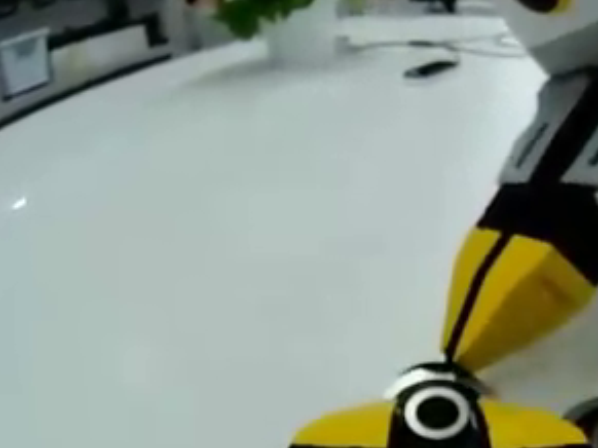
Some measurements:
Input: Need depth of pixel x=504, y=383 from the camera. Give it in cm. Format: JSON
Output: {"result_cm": 14.4}
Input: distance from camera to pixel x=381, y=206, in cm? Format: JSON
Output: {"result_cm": 27.4}
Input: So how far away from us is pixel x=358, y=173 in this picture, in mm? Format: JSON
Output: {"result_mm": 323}
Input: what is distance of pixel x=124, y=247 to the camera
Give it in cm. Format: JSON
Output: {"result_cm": 28.0}
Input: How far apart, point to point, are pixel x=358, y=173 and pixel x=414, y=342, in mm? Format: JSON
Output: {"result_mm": 174}
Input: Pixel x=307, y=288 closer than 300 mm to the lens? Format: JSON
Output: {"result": true}
